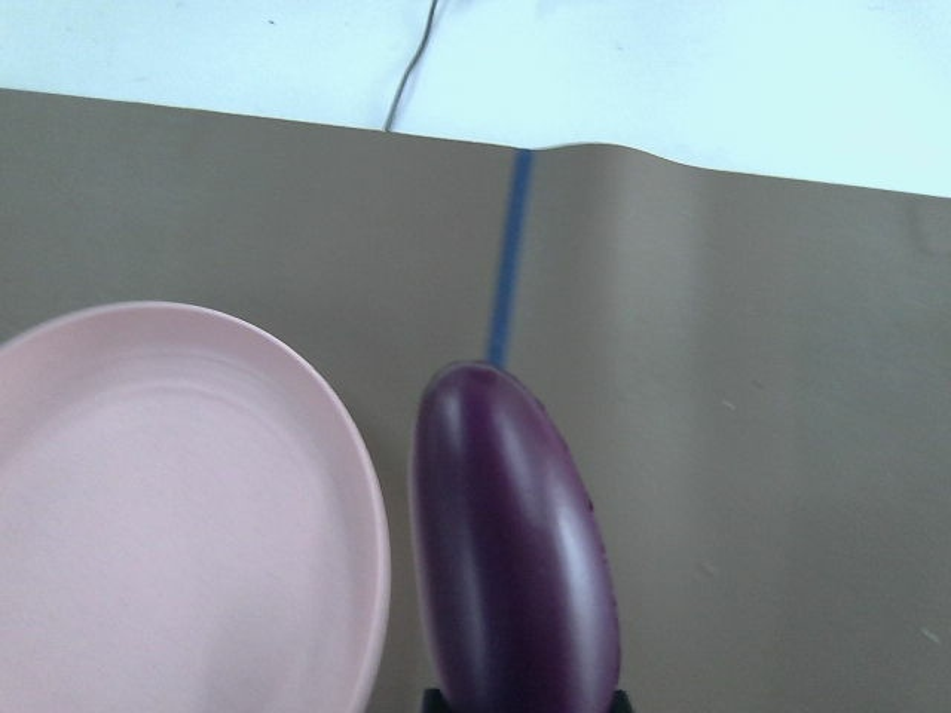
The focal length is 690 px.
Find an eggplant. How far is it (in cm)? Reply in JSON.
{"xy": [513, 578], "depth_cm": 12.5}
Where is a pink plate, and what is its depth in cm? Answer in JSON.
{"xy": [196, 548], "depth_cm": 29.9}
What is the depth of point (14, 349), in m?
0.331
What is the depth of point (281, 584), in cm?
28.8
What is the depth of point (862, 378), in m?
0.316
